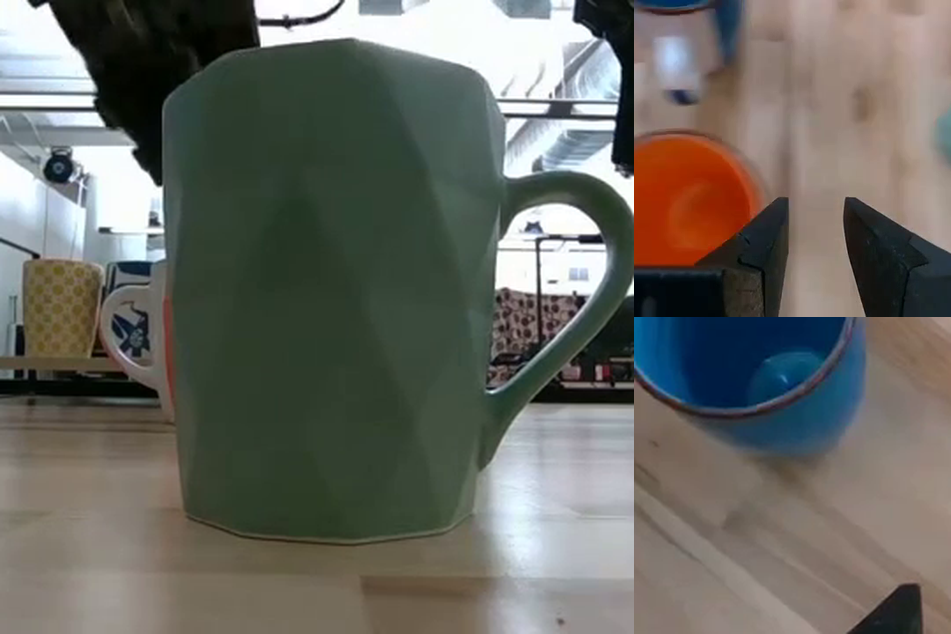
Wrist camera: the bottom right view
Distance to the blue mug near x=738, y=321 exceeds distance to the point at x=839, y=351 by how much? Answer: 7.5 cm
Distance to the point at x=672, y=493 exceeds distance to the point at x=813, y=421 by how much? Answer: 8.7 cm
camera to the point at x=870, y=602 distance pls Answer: 27.6 cm
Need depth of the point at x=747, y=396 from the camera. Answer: 30.9 cm
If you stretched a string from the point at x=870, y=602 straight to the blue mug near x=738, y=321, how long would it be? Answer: 14.8 cm
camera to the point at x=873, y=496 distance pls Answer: 28.8 cm
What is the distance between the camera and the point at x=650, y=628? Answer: 29.9 cm
